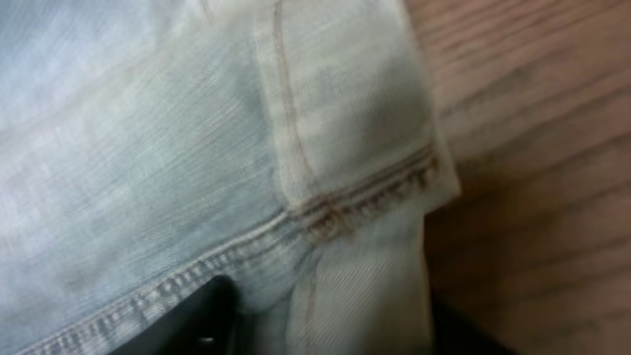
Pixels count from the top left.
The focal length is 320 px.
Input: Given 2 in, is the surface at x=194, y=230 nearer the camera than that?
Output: no
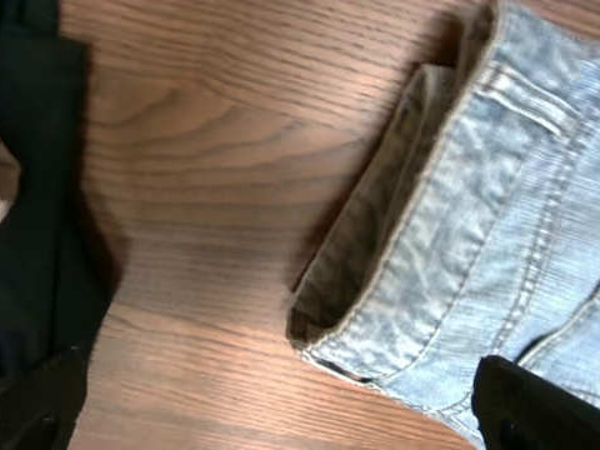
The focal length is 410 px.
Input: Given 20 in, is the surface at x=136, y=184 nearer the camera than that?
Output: yes
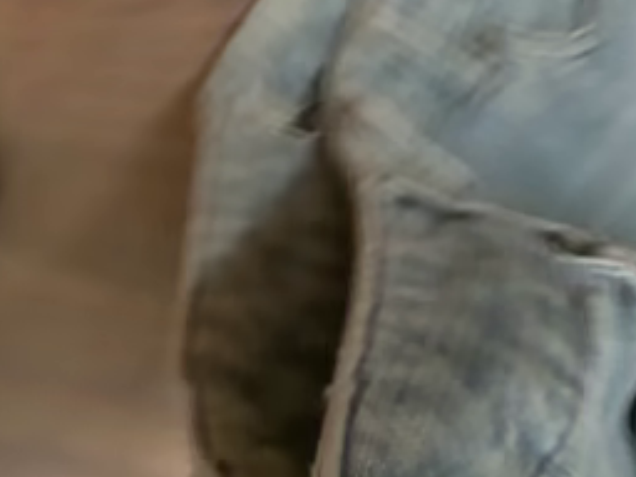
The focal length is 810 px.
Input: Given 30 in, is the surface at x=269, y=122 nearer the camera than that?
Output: yes
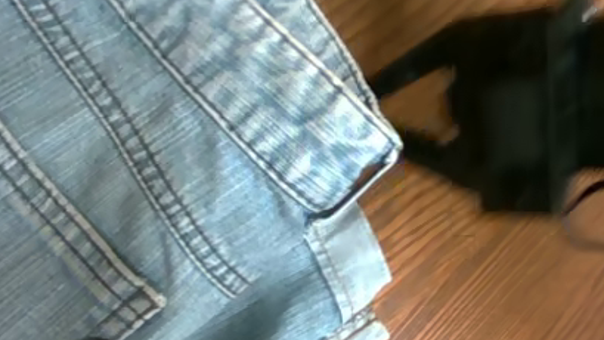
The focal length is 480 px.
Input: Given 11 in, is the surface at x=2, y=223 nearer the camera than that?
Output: yes
